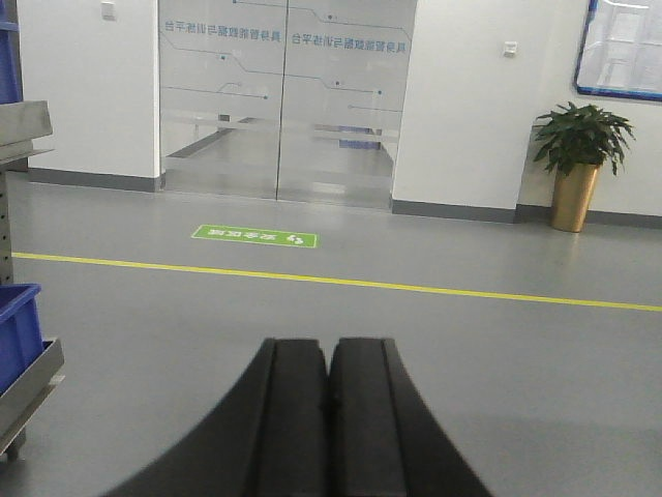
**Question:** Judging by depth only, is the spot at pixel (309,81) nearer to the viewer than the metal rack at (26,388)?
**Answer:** no

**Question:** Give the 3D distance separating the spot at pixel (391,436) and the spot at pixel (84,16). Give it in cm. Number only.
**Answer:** 414.5

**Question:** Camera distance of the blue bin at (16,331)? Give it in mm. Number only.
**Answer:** 1006

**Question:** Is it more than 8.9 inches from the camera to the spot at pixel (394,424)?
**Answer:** no

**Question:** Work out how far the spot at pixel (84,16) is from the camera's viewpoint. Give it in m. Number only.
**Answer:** 3.558

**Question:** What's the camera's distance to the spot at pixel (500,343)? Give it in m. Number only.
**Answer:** 2.056

